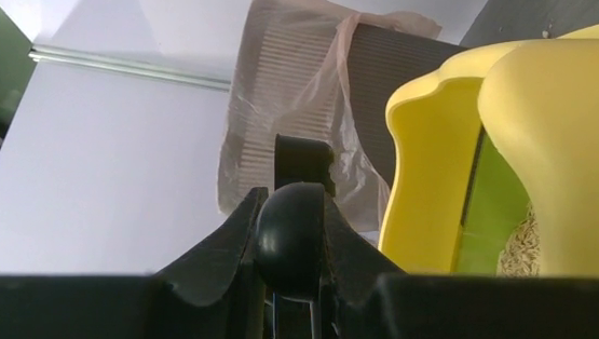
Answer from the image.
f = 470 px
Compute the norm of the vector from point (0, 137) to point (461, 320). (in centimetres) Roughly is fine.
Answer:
Looks like 307 centimetres.
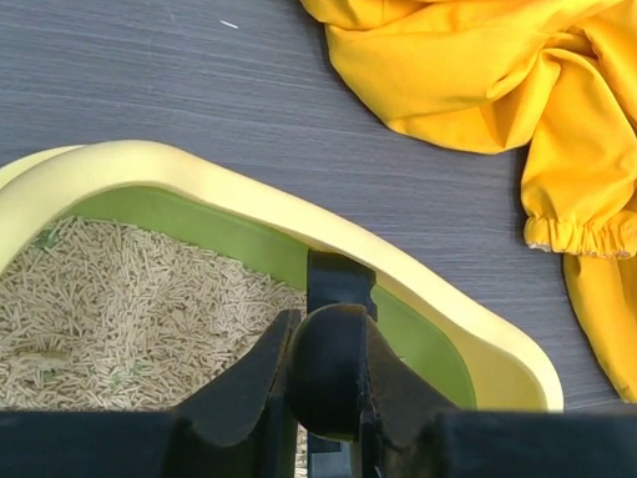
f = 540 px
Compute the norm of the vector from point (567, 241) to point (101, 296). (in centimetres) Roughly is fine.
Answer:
Looks like 34 centimetres.
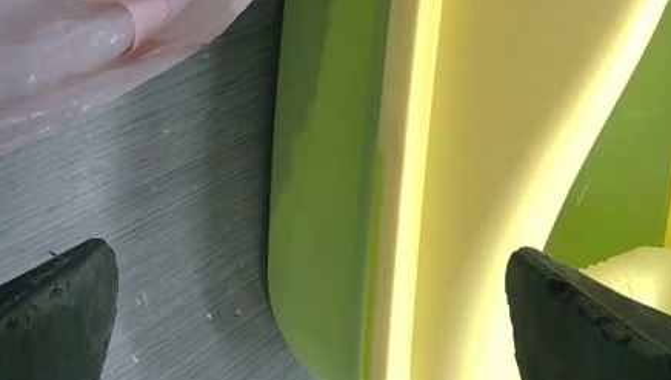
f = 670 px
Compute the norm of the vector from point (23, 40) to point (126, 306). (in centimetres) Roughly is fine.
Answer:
Looks like 19 centimetres.
